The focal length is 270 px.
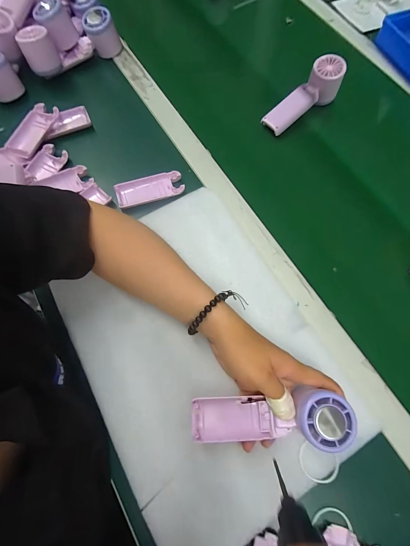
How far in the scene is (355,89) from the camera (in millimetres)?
656

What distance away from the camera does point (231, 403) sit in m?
0.292

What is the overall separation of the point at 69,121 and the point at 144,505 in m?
0.572

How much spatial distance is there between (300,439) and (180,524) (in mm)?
157

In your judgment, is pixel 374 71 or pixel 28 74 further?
pixel 374 71

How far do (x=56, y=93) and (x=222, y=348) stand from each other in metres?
0.575

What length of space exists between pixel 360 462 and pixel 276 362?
0.584 feet

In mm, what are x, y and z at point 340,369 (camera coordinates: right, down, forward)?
(173, 124, 341)

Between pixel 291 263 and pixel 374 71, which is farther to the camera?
pixel 374 71

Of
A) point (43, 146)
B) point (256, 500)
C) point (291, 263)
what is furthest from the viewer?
point (43, 146)

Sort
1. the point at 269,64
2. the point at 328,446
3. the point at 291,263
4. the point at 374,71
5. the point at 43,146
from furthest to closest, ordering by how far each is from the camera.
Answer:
the point at 269,64, the point at 374,71, the point at 43,146, the point at 291,263, the point at 328,446

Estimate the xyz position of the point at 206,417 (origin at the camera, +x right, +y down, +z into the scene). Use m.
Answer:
(0.001, 0.155, 0.287)

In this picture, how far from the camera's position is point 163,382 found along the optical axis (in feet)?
1.103

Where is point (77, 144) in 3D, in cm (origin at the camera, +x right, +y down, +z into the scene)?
(-22.8, -22.9, 47.6)

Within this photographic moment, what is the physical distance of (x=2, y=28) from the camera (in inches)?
17.63

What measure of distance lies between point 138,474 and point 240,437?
12.3cm

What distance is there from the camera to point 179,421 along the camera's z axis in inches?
12.58

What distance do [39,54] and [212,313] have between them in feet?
1.771

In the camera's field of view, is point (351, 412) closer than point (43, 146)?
Yes

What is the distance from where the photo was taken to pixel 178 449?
0.309 meters

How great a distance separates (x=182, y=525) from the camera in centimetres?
28.3

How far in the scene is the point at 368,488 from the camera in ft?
0.991

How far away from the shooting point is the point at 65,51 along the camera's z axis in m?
0.514
